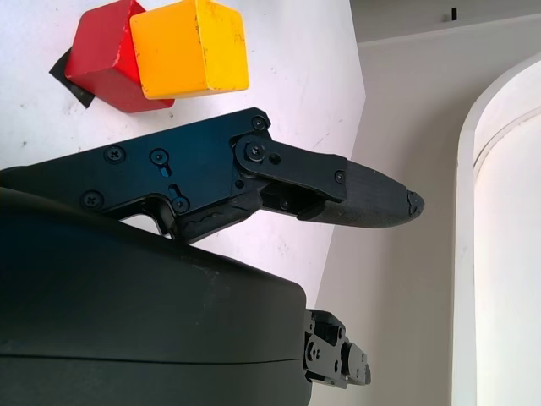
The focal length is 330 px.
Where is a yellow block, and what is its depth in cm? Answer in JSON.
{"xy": [188, 41], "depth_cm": 17.7}
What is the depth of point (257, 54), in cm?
42.5
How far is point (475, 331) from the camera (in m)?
0.574
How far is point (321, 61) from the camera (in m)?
0.647
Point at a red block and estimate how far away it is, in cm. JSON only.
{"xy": [102, 63], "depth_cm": 19.1}
